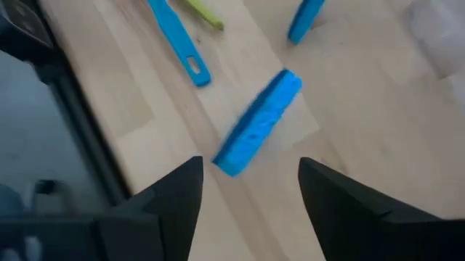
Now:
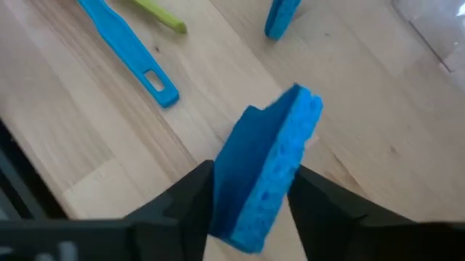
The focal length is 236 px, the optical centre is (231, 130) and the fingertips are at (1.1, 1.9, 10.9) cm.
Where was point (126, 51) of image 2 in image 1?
[176, 39]
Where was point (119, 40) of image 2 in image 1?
[172, 30]
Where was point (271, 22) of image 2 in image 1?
[292, 29]
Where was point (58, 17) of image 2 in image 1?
[129, 10]
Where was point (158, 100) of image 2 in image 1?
[194, 80]
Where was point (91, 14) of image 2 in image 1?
[155, 10]
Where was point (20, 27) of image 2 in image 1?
[101, 16]
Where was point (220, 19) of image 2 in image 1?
[251, 22]
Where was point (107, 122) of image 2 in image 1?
[153, 92]
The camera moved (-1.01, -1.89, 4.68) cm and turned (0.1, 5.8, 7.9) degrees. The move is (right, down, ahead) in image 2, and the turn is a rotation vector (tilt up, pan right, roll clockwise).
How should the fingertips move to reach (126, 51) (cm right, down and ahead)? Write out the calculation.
Same point in image 1: (176, 39)
Lens distortion: small
With the camera's turn undone = (176, 39) rotated by (-0.1, -5.8, -7.9) degrees = (138, 47)
Shift in x = 138 - 126 = 12 px
Pixels from centre = 138 - 231 = -93 px
Depth = (focal length · move right - pixels from centre · move ahead) / shift = (236 · (-1.01) - (-93) · 4.68) / 12 = (-238.36 - (-435.24)) / 12 = 196.88 / 12 = 16.4 cm
Right of the camera ≈ -7.4 cm
Down from the camera ≈ -5.6 cm
Offset = (right, down, depth) - fingertips = (-7.4, -5.6, 16.4) - (1.1, 1.9, 10.9) = (-8.5, -7.5, 5.5) cm
Is that point where the fingertips would close? no
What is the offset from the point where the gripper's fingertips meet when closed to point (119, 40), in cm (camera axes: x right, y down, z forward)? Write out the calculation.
Same point in image 1: (172, 30)
Lens distortion: small
With the camera's turn undone = (172, 30) rotated by (-0.1, -5.8, -7.9) degrees = (132, 38)
Shift in x = 132 - 119 = 13 px
Pixels from centre = 132 - 231 = -99 px
Depth = (focal length · move right - pixels from centre · move ahead) / shift = (236 · (-1.01) - (-99) · 4.68) / 13 = (-238.36 - (-463.32)) / 13 = 224.96 / 13 = 17.3 cm
Right of the camera = (x - centre x) · depth / focal length = (119 - 231) · 17.3 / 236 = -8.2 cm
Down from the camera = (y - centre y) · depth / focal length = (40 - 130) · 17.3 / 236 = -6.6 cm
Offset = (right, down, depth) - fingertips = (-8.2, -6.6, 17.3) - (1.1, 1.9, 10.9) = (-9.3, -8.5, 6.4) cm
Is that point where the fingertips would close? no
